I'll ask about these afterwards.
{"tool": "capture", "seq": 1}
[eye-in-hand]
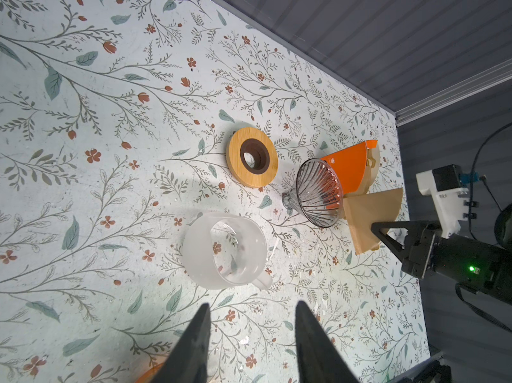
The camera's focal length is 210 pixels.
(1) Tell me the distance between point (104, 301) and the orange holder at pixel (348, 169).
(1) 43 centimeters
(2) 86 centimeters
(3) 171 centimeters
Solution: 1
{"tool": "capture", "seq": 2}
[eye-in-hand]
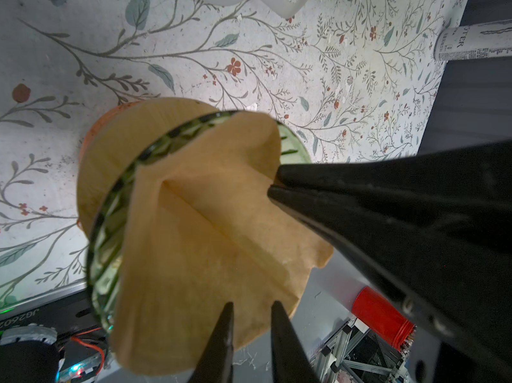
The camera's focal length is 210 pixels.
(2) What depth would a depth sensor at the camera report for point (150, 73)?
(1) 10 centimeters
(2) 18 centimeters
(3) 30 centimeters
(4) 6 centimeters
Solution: 2
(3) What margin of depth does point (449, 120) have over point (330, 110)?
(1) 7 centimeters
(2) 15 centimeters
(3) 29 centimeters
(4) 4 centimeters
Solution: 3
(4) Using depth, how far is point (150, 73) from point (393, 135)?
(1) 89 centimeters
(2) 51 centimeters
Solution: 2
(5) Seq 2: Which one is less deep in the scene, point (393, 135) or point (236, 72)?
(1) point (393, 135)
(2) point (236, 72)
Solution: 2
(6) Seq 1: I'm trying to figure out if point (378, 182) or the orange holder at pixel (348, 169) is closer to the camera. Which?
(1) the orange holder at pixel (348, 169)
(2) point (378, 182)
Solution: 1
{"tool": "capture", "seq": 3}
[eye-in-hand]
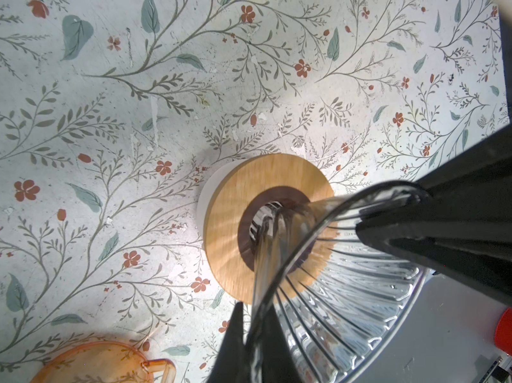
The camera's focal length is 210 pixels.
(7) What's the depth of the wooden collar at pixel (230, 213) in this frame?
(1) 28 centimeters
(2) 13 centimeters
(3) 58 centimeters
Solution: 2
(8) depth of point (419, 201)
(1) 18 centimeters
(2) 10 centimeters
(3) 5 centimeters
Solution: 2
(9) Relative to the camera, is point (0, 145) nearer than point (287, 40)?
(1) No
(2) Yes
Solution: 2
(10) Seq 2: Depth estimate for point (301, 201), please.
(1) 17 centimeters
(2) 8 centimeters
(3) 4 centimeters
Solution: 2
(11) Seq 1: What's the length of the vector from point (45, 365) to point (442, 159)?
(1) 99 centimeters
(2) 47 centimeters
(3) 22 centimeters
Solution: 1
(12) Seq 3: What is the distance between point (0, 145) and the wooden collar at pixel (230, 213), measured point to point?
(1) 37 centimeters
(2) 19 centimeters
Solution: 2
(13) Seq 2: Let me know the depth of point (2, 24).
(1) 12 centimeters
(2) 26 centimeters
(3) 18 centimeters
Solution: 1
